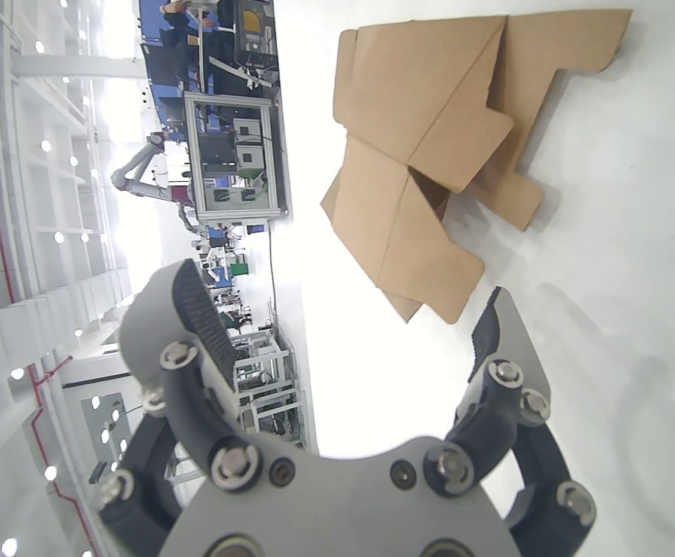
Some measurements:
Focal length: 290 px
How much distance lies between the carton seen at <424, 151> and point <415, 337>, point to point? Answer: It's about 0.154 m.
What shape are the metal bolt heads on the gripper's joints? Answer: The bolt heads are round.
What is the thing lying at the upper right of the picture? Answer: It is a folded, flattened piece of cardboard, like an unassembled box.
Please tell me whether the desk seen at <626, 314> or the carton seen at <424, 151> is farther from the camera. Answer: The carton sits farther back.
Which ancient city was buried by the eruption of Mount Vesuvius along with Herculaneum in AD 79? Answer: Pompeii
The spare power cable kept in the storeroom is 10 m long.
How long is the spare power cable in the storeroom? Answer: 10 m
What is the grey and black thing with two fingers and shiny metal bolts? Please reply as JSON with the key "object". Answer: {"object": "robot gripper"}
